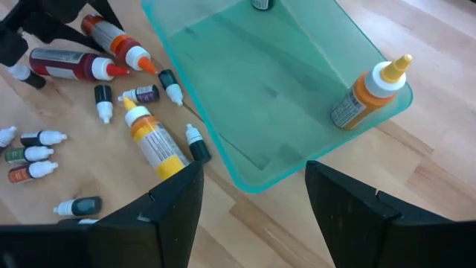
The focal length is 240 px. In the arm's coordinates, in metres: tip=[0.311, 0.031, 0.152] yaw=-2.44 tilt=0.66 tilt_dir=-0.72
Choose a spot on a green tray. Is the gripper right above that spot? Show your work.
Green tray: pixel (253, 97)
Where the gripper would land: (263, 193)
Gap right in the image ≈ -0.009 m
Gap up in the image ≈ 0.115 m
Image right, in the arm's axes = (cos(yaw), sin(yaw)) = (cos(-2.44), sin(-2.44)) = (-0.764, -0.645)
Image up, in the arm's axes = (-sin(yaw), cos(yaw)) = (0.645, -0.764)
Move = gap right × image right + gap up × image up = -0.009 × (-0.764, -0.645) + 0.115 × (0.645, -0.764) = (0.081, -0.082) m
Goal = tip + move = (0.311, 0.031) + (0.081, -0.082) = (0.392, -0.051) m
Distance to move = √(0.081² + (-0.082)²) = 0.115 m
Lined up (within 0.02 m)? 0.115 ≥ 0.02, so no
